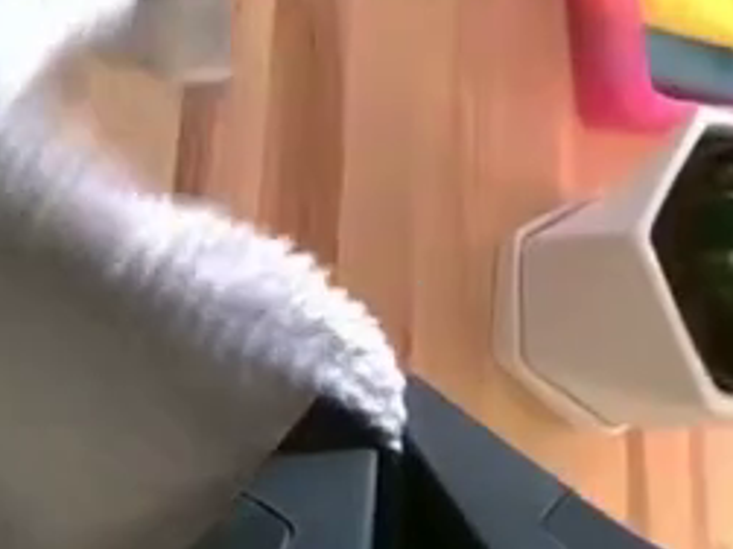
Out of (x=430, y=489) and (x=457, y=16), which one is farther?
(x=457, y=16)

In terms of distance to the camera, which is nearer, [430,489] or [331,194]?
[430,489]

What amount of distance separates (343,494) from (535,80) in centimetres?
50.5

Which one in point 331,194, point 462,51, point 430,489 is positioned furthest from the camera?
point 462,51

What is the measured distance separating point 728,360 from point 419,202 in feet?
0.55

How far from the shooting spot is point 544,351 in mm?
476

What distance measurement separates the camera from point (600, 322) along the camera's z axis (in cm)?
42.8

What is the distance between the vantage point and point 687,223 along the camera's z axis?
0.46 m

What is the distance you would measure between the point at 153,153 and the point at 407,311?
0.496 feet

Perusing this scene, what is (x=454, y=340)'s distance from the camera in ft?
1.64

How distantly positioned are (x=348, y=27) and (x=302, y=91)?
0.05 m

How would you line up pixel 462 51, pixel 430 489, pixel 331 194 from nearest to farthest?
pixel 430 489, pixel 331 194, pixel 462 51

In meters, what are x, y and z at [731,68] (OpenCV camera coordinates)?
(0.226, -0.129, 0.606)

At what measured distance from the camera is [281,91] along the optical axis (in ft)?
1.58

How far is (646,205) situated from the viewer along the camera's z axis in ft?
1.29

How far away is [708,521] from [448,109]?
272 mm

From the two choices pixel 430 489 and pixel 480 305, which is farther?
pixel 480 305

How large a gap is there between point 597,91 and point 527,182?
0.07 metres

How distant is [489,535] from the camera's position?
0.07 m

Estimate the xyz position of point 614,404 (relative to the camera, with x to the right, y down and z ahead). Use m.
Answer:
(0.116, 0.061, 0.458)

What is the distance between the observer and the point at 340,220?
1.588 ft

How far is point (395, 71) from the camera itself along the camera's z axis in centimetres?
51.4

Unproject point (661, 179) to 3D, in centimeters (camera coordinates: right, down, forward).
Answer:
(12.0, -3.9, 39.9)
